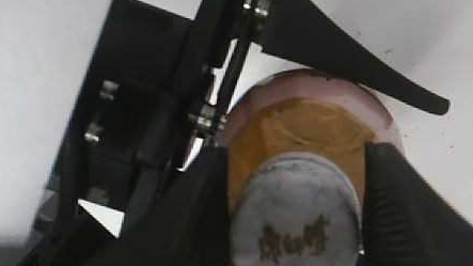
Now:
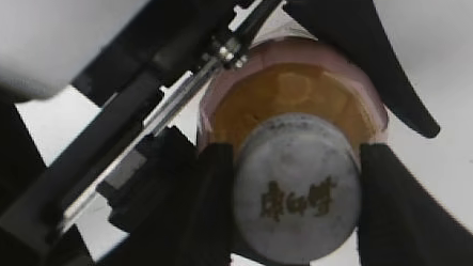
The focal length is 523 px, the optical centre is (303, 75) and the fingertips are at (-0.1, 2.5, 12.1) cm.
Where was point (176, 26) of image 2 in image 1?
[144, 119]
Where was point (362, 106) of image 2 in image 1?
[350, 118]
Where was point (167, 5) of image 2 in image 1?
[129, 105]
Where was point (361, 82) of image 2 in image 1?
[345, 94]
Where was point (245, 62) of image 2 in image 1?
[225, 122]
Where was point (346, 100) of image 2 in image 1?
[334, 118]
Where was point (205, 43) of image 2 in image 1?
[181, 121]
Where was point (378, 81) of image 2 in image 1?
[366, 82]
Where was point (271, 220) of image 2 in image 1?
[271, 263]
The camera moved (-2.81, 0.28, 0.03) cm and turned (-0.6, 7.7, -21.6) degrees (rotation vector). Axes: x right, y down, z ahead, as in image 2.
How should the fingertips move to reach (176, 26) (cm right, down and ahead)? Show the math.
Match in image 1: (144, 119)
Lens distortion: small
With the camera's turn undone = (144, 119) rotated by (0.6, -7.7, 21.6) degrees = (61, 37)
Shift in x = 61 - 176 = -115 px
Pixels from centre = 61 - 303 = -242 px
Depth = (focal length · move right - pixels from centre · move ahead) / shift = (523 · (-2.81) - (-242) · 0.03) / (-115) = (-1469.63 - (-7.26)) / (-115) = -1462.37 / (-115) = 12.7 cm
Right of the camera = (x - centre x) · depth / focal length = (176 - 303) · 12.7 / 523 = -3.1 cm
Down from the camera = (y - centre y) · depth / focal length = (26 - 75) · 12.7 / 523 = -1.2 cm
Offset = (right, down, depth) - fingertips = (-3.1, -1.2, 12.7) - (-0.1, 2.5, 12.1) = (-3.0, -3.7, 0.6) cm
Would the fingertips close on that exact spot? no
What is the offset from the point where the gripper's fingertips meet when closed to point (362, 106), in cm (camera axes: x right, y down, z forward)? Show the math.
Match in image 1: (350, 118)
Lens distortion: small
With the camera's turn undone = (350, 118) rotated by (0.6, -7.7, 21.6) degrees = (263, 114)
Shift in x = 263 - 362 = -99 px
Pixels from centre = 263 - 303 = -40 px
Depth = (focal length · move right - pixels from centre · move ahead) / shift = (523 · (-2.81) - (-40) · 0.03) / (-99) = (-1469.63 - (-1.2)) / (-99) = -1468.43 / (-99) = 14.8 cm
Right of the camera = (x - centre x) · depth / focal length = (362 - 303) · 14.8 / 523 = 1.7 cm
Down from the camera = (y - centre y) · depth / focal length = (106 - 75) · 14.8 / 523 = 0.9 cm
Offset = (right, down, depth) - fingertips = (1.7, 0.9, 14.8) - (-0.1, 2.5, 12.1) = (1.8, -1.6, 2.7) cm
Would the fingertips close on that exact spot? no
